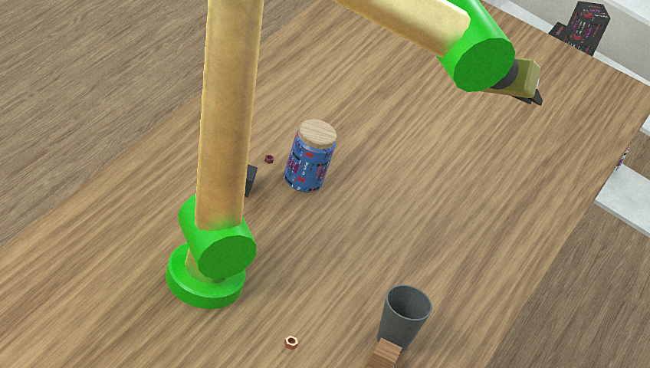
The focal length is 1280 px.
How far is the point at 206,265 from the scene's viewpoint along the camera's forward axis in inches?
80.41

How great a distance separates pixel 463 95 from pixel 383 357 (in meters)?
0.859

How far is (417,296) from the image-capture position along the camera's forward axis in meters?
2.136

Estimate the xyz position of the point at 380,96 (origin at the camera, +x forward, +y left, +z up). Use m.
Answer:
(2.682, -0.116, 0.182)

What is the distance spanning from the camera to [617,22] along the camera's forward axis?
4.445m

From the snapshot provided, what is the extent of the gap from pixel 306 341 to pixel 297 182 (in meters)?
0.370

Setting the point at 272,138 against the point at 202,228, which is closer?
the point at 202,228

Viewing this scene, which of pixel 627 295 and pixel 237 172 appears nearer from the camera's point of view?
pixel 237 172

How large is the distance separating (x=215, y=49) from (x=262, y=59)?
0.897 metres

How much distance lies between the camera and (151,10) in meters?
4.035

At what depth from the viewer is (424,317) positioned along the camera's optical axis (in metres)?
2.085

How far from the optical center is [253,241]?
2.045m

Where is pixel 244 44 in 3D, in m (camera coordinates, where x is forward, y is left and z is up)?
(1.770, 0.111, 0.193)

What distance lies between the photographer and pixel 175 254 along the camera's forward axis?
2135 mm

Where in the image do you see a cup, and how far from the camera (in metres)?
(403,315), 2.163 metres

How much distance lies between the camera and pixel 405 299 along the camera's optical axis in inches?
84.47

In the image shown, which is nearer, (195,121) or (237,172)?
(237,172)

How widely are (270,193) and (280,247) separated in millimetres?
139
